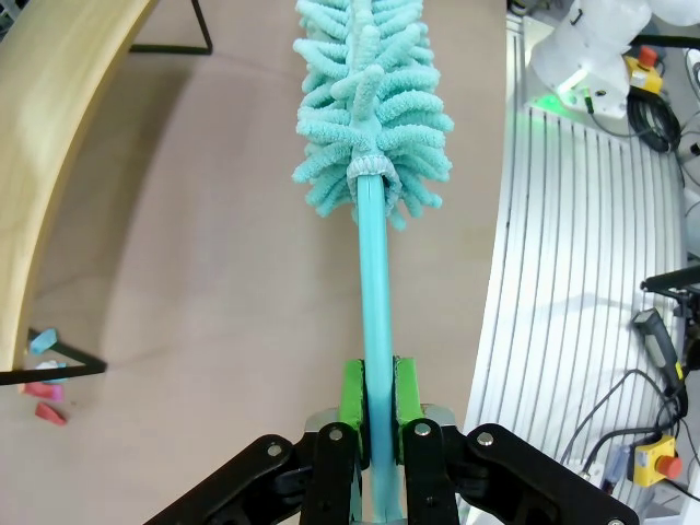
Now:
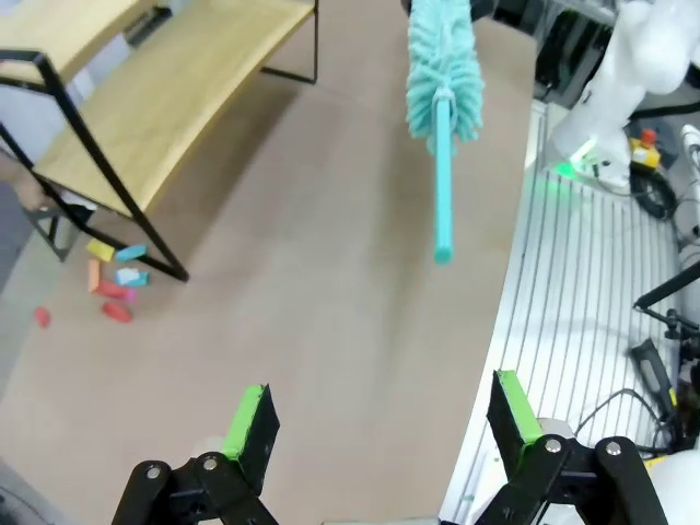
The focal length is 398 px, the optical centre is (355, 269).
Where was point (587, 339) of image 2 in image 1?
[586, 318]
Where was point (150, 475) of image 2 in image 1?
on the gripper
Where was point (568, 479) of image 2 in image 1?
on the gripper
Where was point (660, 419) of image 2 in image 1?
[664, 393]
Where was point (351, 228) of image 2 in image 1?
[280, 266]
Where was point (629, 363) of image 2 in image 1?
[632, 338]
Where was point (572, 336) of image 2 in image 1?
[569, 316]
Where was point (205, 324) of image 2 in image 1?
[138, 417]
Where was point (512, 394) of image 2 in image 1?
on the gripper
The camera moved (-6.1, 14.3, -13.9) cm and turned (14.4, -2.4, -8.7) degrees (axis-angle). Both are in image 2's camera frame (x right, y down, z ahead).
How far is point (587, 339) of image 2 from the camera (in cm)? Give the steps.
In image 1: (586, 318)
Lens distortion: too large to triangulate
Depth by eye ≈ 64.9 cm
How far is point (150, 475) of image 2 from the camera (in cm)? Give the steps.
In image 1: it moves with the camera, so can't triangulate
Depth by eye ≈ 8.5 cm
